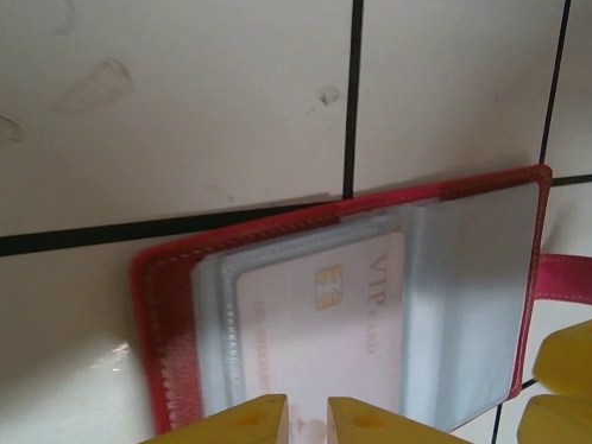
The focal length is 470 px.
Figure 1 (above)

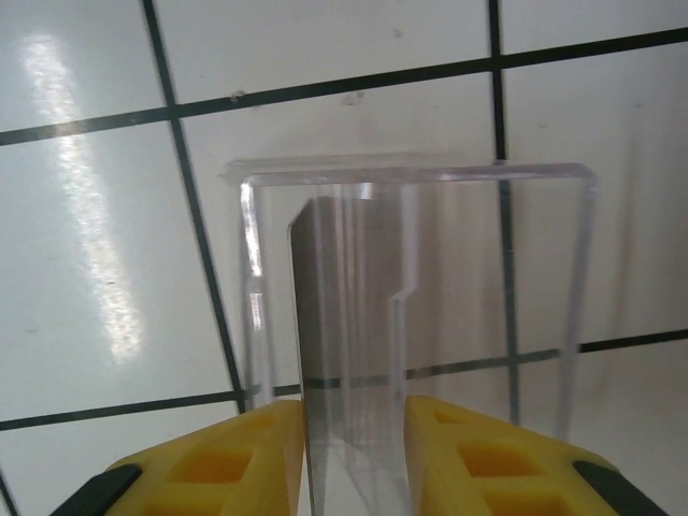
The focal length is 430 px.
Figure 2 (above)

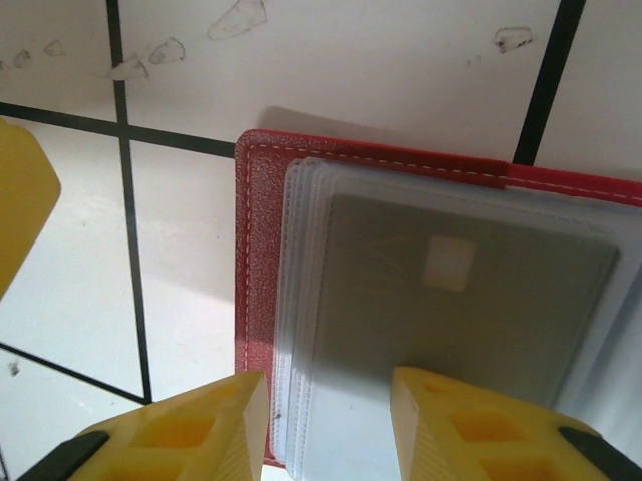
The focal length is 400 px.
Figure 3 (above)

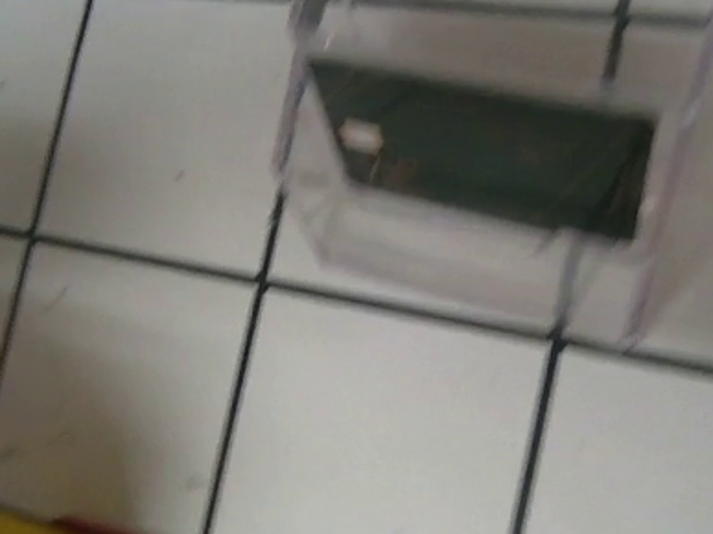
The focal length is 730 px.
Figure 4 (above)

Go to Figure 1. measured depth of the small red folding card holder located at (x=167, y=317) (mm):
103
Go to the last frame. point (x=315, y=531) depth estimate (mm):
226
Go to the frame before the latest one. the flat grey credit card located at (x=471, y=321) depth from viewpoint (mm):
82
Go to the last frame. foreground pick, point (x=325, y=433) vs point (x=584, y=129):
point (x=584, y=129)
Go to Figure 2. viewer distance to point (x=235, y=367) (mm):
153
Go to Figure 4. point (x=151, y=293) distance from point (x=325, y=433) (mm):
82
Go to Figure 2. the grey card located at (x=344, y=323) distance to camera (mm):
144
